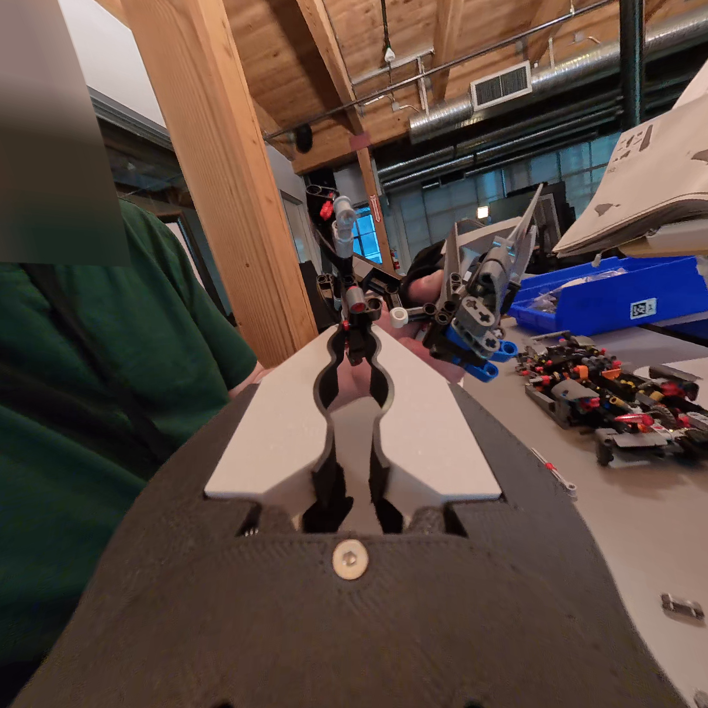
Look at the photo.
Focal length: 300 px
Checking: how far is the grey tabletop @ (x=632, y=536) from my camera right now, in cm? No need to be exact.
Approx. 20 cm
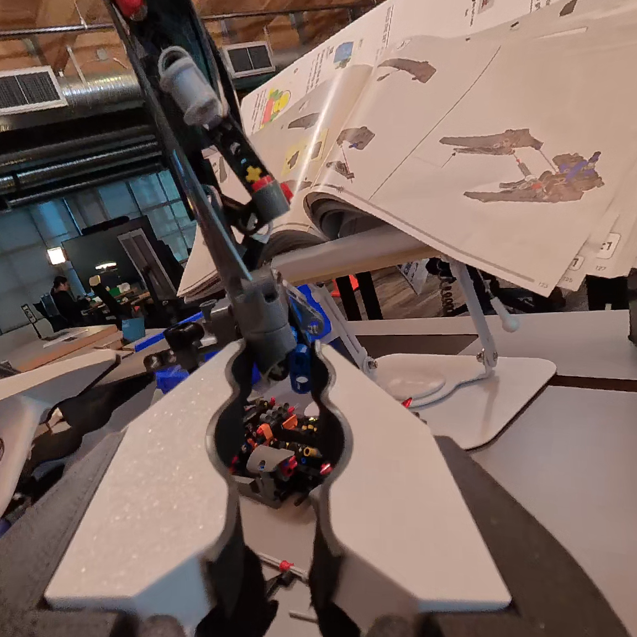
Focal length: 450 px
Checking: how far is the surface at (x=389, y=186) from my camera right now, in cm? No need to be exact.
Approx. 33 cm
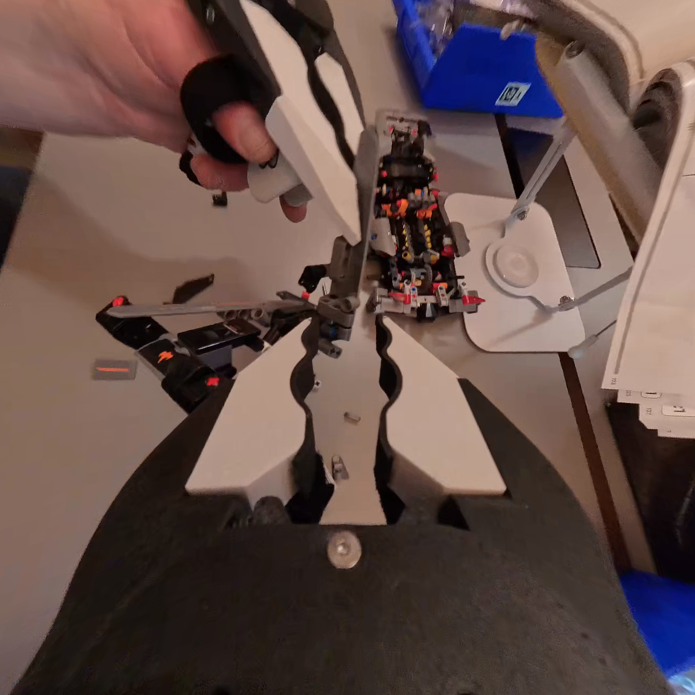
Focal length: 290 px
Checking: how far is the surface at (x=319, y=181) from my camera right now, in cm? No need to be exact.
Approx. 13 cm
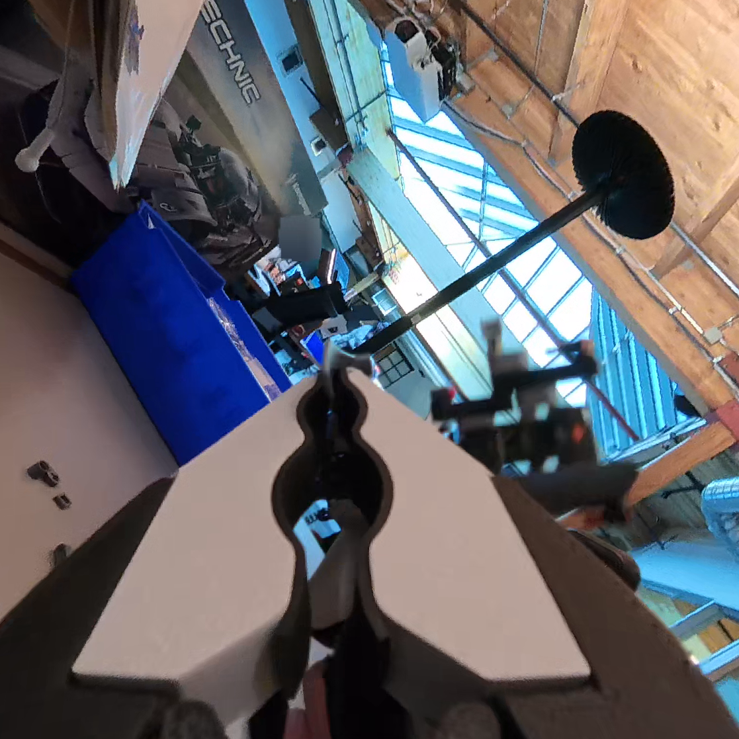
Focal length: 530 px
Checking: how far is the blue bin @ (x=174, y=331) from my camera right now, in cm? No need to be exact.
Approx. 47 cm
